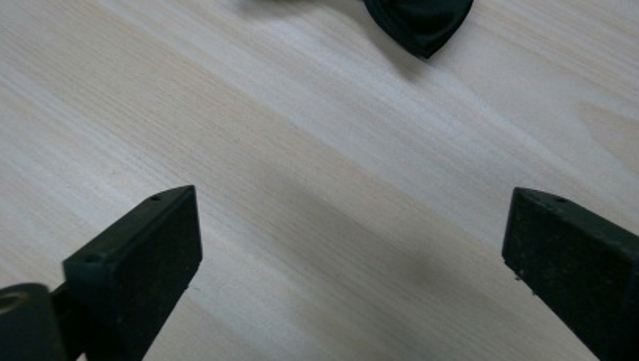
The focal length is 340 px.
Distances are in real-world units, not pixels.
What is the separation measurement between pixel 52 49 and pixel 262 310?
14.8 centimetres

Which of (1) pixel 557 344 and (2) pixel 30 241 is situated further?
(2) pixel 30 241

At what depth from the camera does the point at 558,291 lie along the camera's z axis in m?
0.07

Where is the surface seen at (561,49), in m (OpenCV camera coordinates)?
(0.095, -0.052, 0.131)

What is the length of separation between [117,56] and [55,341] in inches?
5.23

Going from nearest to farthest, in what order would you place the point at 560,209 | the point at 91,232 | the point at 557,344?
the point at 560,209
the point at 557,344
the point at 91,232

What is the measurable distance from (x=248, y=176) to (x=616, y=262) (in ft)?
0.37

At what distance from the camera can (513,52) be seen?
0.434 feet

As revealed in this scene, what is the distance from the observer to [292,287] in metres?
0.13

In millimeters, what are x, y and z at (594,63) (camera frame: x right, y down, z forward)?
(106, -45, 129)

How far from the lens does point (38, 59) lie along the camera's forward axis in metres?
0.15

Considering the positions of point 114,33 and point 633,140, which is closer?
point 633,140

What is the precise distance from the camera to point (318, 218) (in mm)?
134

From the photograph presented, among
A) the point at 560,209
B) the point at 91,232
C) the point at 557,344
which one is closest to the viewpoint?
the point at 560,209

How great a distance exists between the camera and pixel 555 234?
73 mm

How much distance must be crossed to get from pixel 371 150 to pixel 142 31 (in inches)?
4.41

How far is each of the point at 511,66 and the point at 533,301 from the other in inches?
3.54

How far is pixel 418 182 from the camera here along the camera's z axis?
0.13 metres

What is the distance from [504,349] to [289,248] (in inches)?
3.43

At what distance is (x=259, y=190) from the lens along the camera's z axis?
13.7cm

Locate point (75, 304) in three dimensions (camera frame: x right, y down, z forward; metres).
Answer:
(-0.042, 0.021, 0.058)

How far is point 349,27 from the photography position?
0.452 ft

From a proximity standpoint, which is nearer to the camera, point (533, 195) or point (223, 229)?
point (533, 195)
